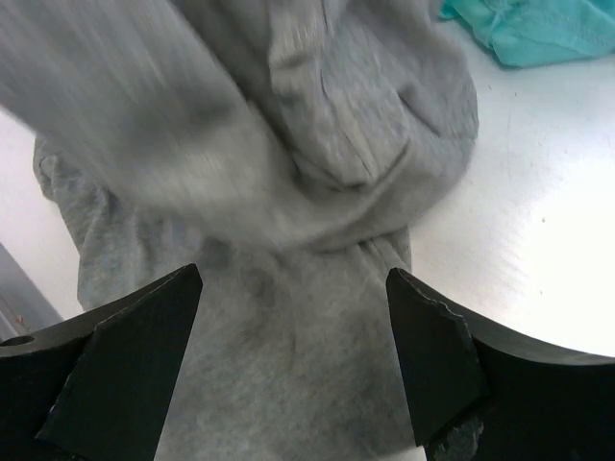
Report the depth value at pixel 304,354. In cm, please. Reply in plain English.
The range from the camera to pixel 304,354 is 18.2 cm.
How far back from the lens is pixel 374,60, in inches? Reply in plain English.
Pixel 374,60 appears at a camera distance of 5.9 in.
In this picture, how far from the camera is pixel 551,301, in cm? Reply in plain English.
The distance from the camera to pixel 551,301 is 16.5 cm.
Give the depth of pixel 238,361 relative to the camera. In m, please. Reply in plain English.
Along the camera's viewing axis, pixel 238,361 is 0.189 m out.
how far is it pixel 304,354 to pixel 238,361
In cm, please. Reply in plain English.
Pixel 304,354 and pixel 238,361 sit about 3.4 cm from each other.
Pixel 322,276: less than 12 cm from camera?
No
